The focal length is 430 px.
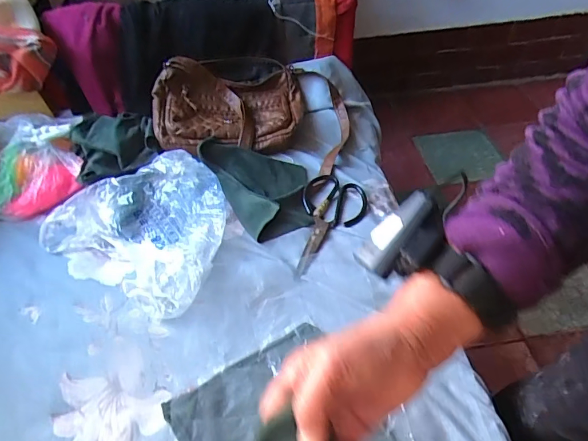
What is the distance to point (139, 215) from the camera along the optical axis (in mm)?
742

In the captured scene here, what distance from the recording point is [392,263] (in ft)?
1.02

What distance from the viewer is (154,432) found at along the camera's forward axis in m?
0.54

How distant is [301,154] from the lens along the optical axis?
2.752 ft

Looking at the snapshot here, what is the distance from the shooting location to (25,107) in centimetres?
89.2

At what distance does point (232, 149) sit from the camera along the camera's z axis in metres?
0.80

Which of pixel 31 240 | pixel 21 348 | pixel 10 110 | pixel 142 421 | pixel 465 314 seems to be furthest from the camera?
pixel 10 110

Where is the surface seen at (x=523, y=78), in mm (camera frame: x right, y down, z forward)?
(1040, -642, 1941)

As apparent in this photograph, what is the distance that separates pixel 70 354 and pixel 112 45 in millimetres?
607

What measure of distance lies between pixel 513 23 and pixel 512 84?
244 mm

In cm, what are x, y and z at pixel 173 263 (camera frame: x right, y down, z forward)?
(-18.9, 6.7, 67.0)

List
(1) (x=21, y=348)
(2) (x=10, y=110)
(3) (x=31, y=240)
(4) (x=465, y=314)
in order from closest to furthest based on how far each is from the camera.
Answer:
(4) (x=465, y=314)
(1) (x=21, y=348)
(3) (x=31, y=240)
(2) (x=10, y=110)

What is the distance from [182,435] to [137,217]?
37.3 cm

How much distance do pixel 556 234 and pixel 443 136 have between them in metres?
1.54

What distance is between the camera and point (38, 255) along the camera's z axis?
0.73m

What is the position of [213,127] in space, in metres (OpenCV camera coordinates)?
(-0.157, -0.180, 0.832)

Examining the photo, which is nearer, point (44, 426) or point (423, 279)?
point (423, 279)

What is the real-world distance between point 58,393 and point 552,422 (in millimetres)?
642

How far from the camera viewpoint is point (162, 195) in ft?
2.50

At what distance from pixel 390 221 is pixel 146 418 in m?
0.43

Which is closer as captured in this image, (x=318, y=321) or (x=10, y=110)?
(x=318, y=321)

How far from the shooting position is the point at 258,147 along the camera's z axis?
0.82 meters

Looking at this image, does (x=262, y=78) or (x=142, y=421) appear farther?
(x=262, y=78)
